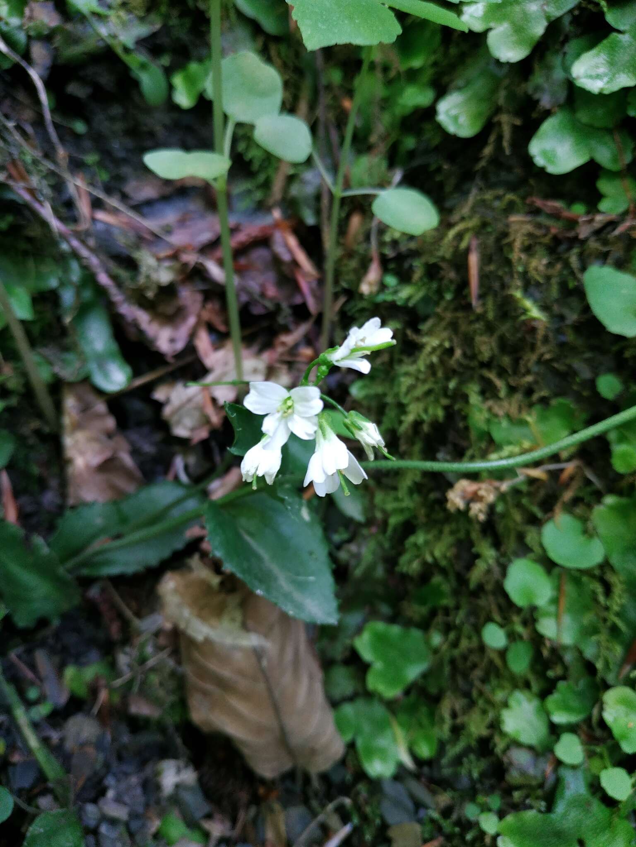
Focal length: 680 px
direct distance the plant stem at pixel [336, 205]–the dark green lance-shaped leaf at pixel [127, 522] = 0.064 m
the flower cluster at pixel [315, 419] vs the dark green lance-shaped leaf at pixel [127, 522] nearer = The flower cluster
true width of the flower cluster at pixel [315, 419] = 0.023 m
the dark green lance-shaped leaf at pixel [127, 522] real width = 0.012 m
